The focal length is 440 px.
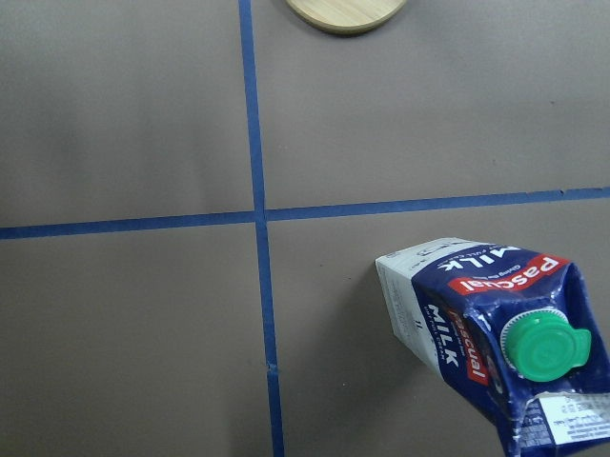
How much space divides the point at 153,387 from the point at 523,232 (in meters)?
0.35

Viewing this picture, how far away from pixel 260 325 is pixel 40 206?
0.21 meters

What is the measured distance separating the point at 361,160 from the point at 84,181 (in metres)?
0.23

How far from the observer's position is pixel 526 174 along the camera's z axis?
38.4 cm

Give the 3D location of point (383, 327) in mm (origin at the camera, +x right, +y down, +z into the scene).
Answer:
(68, 84, 389)

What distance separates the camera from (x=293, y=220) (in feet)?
1.24

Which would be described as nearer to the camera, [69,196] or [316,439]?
[69,196]

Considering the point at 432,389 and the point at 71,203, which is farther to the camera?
the point at 432,389

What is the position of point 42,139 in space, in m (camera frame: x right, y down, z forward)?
(-0.217, -0.076, 0.365)

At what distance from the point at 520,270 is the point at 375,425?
0.23 m

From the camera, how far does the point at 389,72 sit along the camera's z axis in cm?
37.3

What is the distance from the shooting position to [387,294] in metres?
0.37

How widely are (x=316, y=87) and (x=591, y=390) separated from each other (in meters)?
0.28

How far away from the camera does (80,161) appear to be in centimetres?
36.8

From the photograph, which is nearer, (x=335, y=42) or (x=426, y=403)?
(x=335, y=42)

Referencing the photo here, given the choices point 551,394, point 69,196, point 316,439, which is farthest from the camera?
point 316,439

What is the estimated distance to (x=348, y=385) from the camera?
391mm

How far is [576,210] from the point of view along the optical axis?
388 mm

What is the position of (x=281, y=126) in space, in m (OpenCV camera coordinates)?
(-0.020, -0.088, 0.373)

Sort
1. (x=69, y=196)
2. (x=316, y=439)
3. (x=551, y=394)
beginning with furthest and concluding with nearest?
(x=316, y=439)
(x=69, y=196)
(x=551, y=394)

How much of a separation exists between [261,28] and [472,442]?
406 mm

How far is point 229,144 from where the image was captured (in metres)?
0.37

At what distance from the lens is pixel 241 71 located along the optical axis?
0.37 metres
